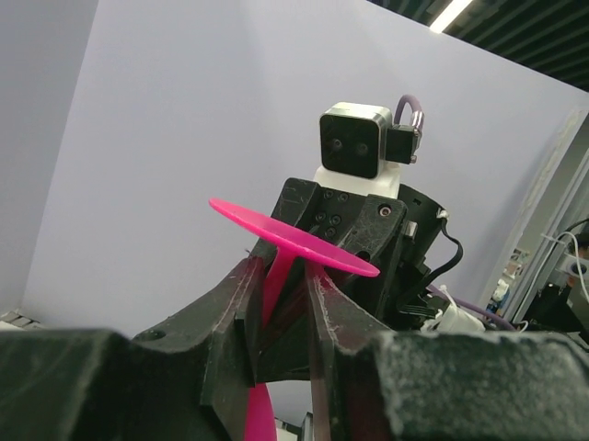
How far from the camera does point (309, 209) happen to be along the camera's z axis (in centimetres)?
22.0

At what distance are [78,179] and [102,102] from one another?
0.592ft

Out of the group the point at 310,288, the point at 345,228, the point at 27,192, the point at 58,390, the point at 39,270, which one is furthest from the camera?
the point at 39,270

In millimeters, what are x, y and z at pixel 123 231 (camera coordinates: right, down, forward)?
(-402, 18, 825)

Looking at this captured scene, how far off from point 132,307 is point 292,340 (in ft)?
2.716

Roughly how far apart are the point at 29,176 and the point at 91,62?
0.271 m

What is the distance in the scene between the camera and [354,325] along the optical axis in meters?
0.079

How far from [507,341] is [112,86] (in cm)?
89.2

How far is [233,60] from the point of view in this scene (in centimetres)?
75.5

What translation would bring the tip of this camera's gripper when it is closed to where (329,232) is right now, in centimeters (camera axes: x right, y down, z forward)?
(2.4, -1.1, 6.9)

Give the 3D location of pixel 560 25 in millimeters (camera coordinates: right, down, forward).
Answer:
(1895, -1443, 2584)

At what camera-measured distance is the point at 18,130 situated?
2.191ft

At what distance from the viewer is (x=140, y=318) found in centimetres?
86.4

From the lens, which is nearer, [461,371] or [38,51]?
[461,371]

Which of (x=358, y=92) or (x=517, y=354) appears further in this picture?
(x=358, y=92)

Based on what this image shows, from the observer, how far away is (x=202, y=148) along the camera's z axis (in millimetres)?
789

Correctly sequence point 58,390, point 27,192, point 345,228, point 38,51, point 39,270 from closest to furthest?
point 58,390 < point 345,228 < point 38,51 < point 27,192 < point 39,270

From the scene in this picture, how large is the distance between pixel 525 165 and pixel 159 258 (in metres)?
0.866

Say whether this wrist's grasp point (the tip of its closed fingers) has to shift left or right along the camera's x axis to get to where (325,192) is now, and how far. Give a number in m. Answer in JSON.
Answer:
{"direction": "right", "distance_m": 0.022}

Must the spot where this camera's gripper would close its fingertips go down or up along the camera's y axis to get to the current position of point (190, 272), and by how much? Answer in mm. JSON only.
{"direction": "down", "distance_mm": 97}

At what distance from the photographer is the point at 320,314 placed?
8.7 centimetres

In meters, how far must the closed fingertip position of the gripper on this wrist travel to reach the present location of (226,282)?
0.042

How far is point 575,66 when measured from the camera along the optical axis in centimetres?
295.5

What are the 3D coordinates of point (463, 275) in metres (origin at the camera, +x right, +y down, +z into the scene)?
(0.396, 0.123, 0.861)

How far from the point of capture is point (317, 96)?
775 mm

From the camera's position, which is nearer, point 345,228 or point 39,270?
point 345,228

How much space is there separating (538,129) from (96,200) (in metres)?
1.009
